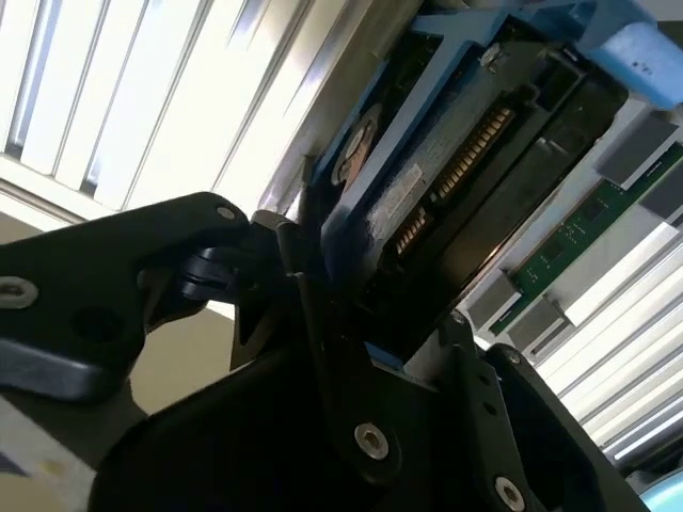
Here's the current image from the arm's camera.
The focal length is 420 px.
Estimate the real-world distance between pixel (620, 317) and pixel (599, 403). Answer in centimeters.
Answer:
8.8 centimeters.
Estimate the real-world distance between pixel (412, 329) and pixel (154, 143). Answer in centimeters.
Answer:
18.6 centimeters.
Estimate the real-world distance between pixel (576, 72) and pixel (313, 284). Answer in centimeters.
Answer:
7.0 centimeters.
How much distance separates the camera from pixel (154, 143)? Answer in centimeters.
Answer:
22.9 centimeters.
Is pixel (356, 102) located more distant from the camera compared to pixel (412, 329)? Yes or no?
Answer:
Yes.
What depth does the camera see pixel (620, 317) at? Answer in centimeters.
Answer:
28.5 centimeters.
